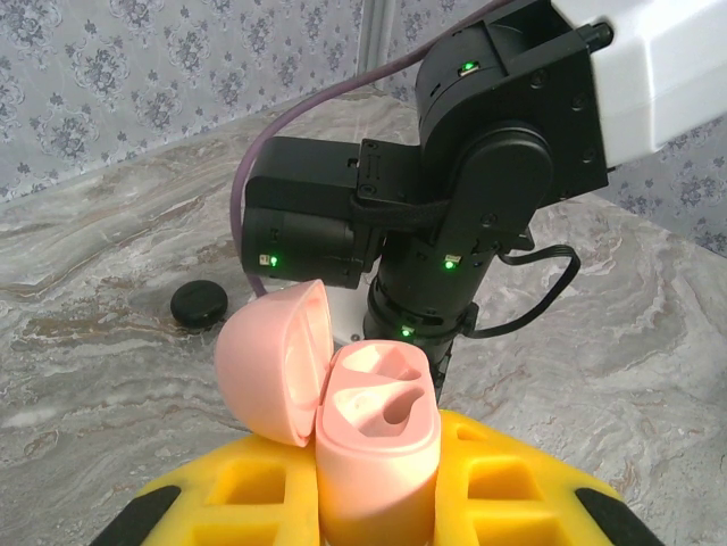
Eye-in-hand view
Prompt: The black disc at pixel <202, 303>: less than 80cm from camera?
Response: yes

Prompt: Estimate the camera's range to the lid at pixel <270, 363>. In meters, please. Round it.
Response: 0.07m

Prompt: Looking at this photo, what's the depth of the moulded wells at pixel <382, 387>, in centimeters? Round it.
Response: 8cm

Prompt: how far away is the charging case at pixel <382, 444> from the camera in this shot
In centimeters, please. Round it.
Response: 6cm

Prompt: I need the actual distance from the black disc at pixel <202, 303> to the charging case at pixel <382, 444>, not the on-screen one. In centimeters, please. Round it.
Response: 37cm

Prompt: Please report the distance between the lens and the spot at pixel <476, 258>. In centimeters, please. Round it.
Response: 21cm

